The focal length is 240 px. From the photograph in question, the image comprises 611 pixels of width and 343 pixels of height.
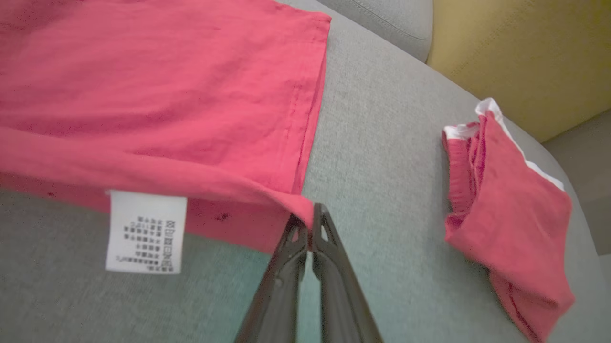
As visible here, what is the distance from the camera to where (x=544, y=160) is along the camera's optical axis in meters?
0.34

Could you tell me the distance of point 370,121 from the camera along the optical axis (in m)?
0.22

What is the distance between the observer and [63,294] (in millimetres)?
109

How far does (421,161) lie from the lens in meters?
0.22

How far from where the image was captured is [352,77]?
0.24 meters

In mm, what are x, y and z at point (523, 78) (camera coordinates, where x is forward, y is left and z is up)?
(393, -375, 158)

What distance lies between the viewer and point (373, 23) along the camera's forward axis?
1.486 ft

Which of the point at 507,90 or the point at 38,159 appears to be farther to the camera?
the point at 507,90

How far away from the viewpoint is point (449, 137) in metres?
0.22

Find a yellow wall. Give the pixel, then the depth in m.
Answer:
(525,52), 0.365 m

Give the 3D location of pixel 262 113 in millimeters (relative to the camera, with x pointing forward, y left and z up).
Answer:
(168, 30, 41)

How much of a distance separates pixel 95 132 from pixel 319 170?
13.9 cm

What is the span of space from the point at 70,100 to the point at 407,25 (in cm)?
54.8

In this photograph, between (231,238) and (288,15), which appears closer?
(231,238)

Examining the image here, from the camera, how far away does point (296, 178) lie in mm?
158

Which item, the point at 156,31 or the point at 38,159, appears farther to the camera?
the point at 156,31

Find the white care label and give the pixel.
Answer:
[146, 231]

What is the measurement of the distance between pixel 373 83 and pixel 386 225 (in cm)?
15.1

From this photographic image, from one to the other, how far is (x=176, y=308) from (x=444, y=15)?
68.6 centimetres
